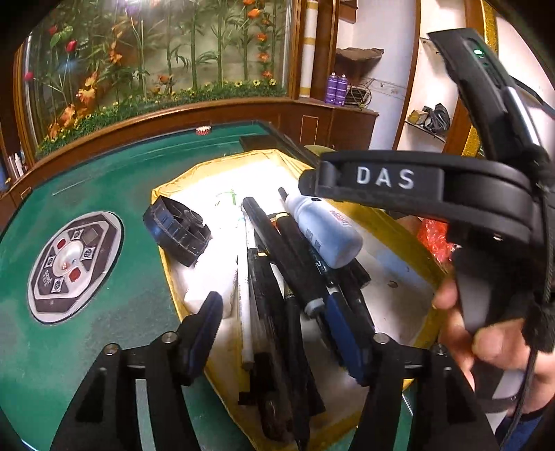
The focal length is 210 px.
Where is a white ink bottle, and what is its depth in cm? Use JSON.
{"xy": [326, 232], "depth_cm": 15.9}
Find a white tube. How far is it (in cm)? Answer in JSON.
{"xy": [215, 277], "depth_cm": 14.8}
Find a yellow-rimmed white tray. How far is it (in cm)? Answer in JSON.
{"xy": [392, 222], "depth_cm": 18.0}
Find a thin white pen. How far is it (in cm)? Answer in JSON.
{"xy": [245, 305], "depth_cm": 14.5}
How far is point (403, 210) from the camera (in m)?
0.061
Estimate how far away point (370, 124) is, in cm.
124.4
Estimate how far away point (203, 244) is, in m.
0.170
